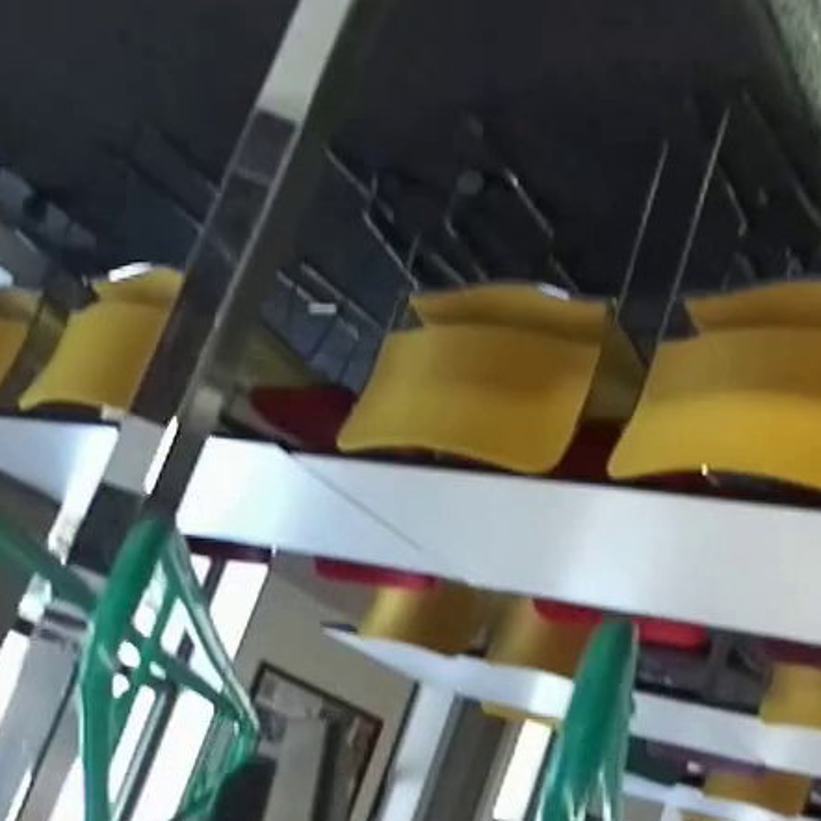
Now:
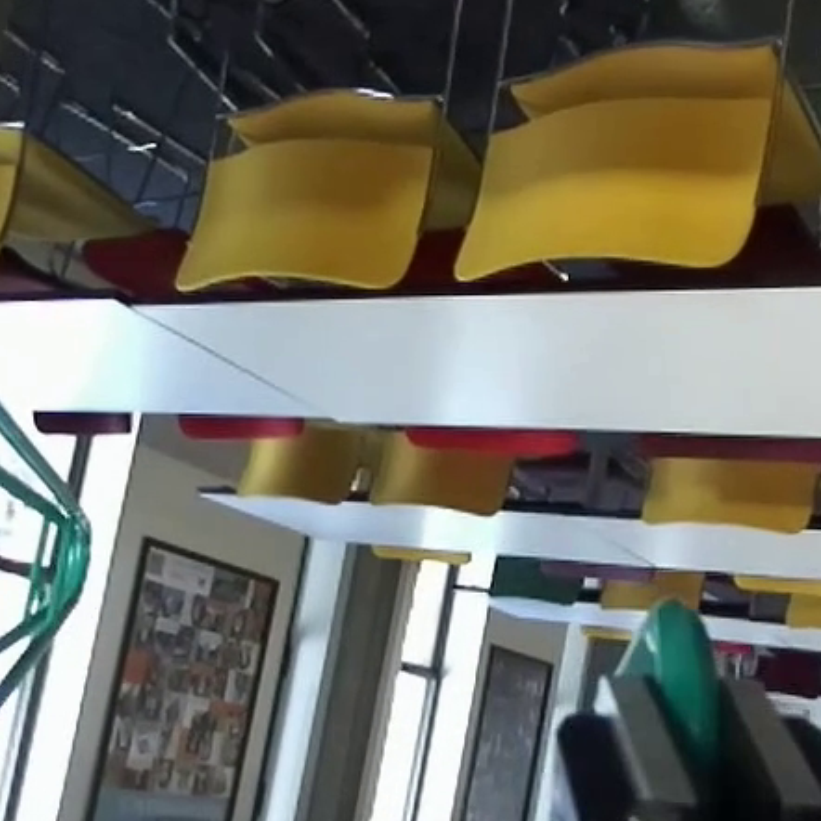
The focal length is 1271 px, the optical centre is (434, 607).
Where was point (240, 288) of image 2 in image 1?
[398, 453]
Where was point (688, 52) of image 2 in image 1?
out of view
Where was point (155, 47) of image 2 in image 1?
[349, 217]
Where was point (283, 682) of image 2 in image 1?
out of view
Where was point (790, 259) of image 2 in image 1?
out of view
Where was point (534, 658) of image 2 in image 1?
out of view
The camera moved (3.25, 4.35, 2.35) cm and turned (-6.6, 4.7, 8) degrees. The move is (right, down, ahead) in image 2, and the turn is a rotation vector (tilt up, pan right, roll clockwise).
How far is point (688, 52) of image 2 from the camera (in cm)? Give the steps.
Match in image 1: out of view, so can't triangulate
Depth by eye ~ 184.0 cm
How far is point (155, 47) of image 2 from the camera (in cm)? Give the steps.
Match in image 1: (349, 217)
Lens distortion: small
Corrected for the turn = (349, 217) rotated by (6.6, -4.7, -8) degrees = (170, 70)
Shift in y = 70 - 47 = 23 px
Pixels from centre = 70 - 607 = -537 px
Depth = (focal length * move down - pixels from centre * move ahead) / shift = (1271 * 4.35 - (-537) * 2.35) / 23 = (5528.85 - (-1261.95)) / 23 = 6790.8 / 23 = 295.3 cm
